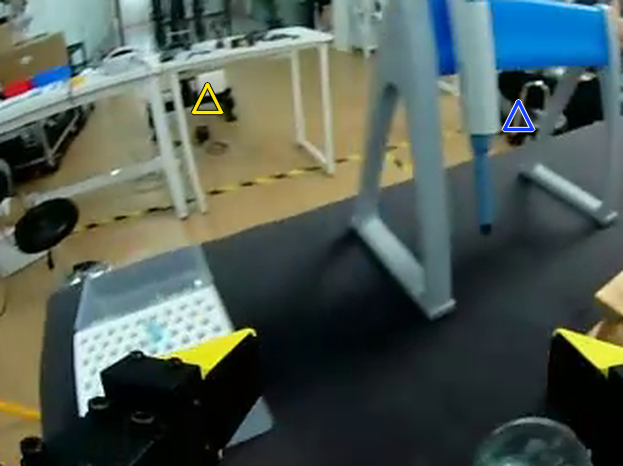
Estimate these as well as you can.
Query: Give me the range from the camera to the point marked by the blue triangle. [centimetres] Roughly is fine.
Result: 132 cm.
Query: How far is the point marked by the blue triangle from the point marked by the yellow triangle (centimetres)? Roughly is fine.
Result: 235 cm.
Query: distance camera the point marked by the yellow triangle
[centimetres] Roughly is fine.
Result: 293 cm.
